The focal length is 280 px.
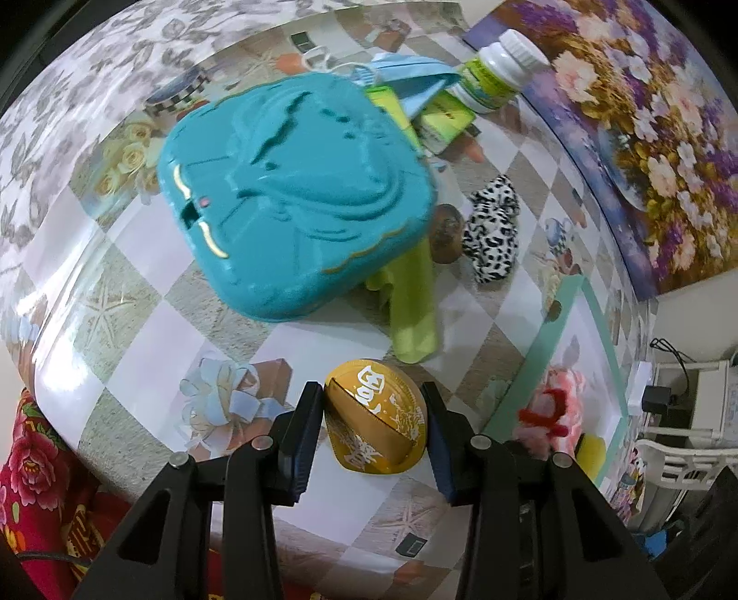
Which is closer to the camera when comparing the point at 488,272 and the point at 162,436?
the point at 162,436

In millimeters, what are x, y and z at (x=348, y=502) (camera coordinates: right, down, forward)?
(-13, 120, 155)

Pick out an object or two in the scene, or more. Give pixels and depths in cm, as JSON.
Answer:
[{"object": "gold folded box", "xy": [376, 415], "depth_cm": 9.8}, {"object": "teal case", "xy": [295, 194], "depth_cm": 7.1}, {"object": "spotted scrunchie", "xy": [491, 228], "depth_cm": 16.2}]

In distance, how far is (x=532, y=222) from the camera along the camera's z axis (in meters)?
0.242

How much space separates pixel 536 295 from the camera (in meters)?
0.235

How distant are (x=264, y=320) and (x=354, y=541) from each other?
17.3 cm

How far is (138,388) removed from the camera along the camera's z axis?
0.383 ft

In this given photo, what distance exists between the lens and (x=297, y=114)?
70 mm

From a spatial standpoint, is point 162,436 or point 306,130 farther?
point 162,436

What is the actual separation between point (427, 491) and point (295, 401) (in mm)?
121

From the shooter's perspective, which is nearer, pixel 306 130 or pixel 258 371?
pixel 306 130

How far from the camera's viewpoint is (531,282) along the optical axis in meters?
0.234

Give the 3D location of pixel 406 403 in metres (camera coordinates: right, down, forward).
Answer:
(0.014, 0.031, 0.097)

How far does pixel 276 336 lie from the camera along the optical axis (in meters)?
0.152

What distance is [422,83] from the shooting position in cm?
15.2

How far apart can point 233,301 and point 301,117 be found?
60 mm

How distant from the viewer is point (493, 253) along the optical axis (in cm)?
15.9
